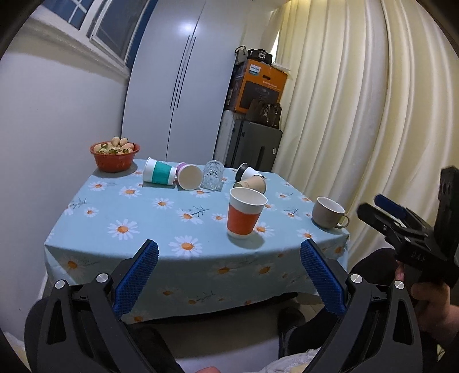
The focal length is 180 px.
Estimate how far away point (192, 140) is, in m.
1.757
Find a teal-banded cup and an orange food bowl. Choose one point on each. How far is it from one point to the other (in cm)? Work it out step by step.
Teal-banded cup: at (158, 172), depth ~ 46.9 cm
Orange food bowl: at (107, 162), depth ~ 45.1 cm
Offset across the image ~ 18.3 cm
Depth offset = 46.9 - 45.1 = 1.8 cm
Distance = sqrt(offset across the image**2 + depth offset**2) = sqrt(18.3**2 + 1.8**2) = 18.4 cm
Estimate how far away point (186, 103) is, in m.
1.554
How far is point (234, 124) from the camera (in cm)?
158.5
